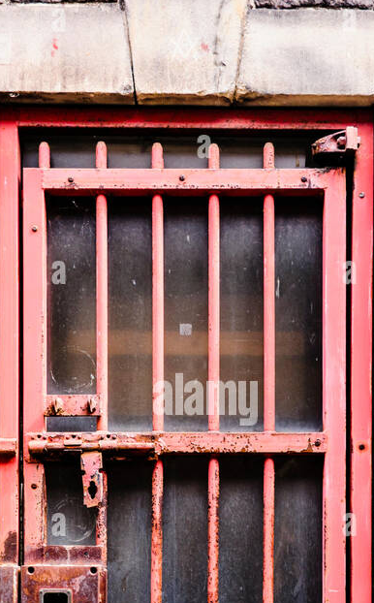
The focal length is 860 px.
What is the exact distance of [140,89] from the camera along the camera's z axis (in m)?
2.64

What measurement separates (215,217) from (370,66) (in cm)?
63

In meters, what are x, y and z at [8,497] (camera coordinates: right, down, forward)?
(-0.53, 0.58, 2.51)

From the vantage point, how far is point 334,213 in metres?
2.67

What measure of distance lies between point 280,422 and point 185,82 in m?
1.03

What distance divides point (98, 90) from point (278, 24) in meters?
0.56

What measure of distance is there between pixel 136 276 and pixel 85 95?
0.54 meters

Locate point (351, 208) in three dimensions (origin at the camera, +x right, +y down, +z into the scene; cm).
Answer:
(50, -28, 270)

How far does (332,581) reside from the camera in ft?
8.06

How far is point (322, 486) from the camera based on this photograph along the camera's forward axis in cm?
255

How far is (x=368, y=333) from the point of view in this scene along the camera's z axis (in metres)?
2.62

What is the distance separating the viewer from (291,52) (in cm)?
266

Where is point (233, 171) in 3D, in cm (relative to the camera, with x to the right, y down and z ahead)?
(14, -38, 268)

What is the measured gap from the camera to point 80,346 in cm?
264

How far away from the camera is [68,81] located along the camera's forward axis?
264 cm

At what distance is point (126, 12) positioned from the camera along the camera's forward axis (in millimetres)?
2675

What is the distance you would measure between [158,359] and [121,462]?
333 millimetres

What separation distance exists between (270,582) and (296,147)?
52.5 inches
